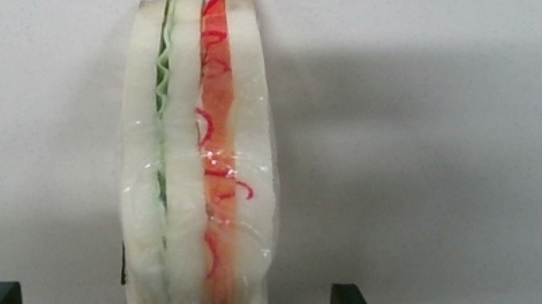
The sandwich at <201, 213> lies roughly 1.0 inches from the fingertips.
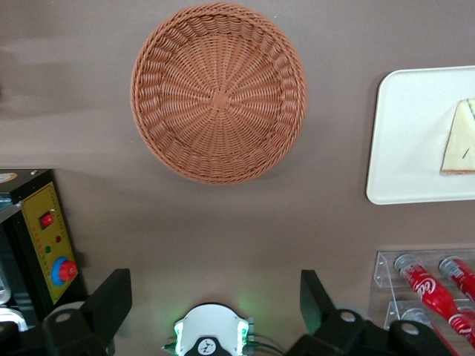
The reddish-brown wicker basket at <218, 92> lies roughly 16.0 inches from the fingertips.
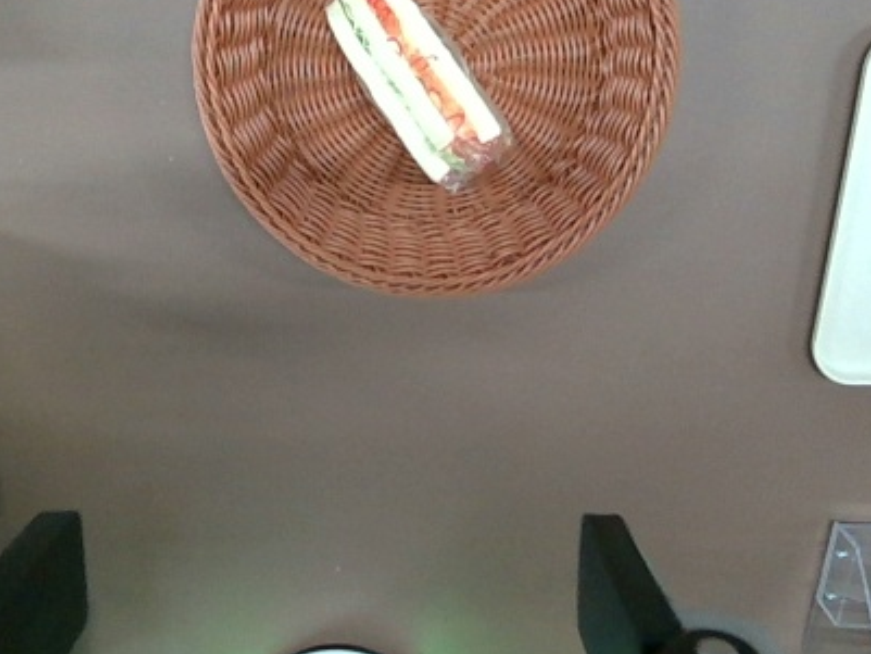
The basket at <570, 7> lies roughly 17.5 inches from the fingertips.
